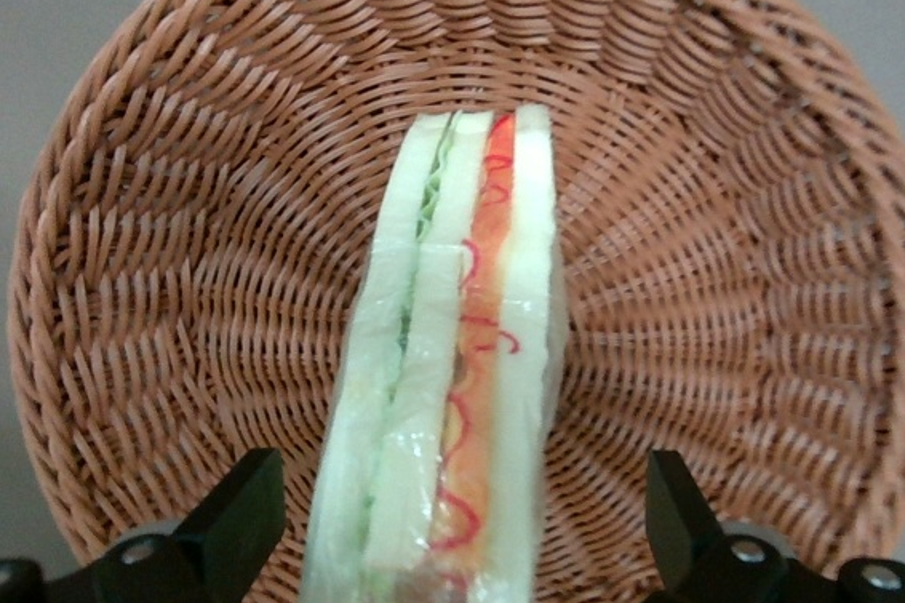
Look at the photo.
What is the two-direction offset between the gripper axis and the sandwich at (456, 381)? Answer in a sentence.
The in-plane displacement between the gripper axis and the sandwich at (456, 381) amounts to 0.2 centimetres to the left and 2.8 centimetres up.
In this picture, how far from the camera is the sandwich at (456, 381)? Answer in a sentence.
In this image, the depth of the sandwich at (456, 381) is roughly 14.2 centimetres.
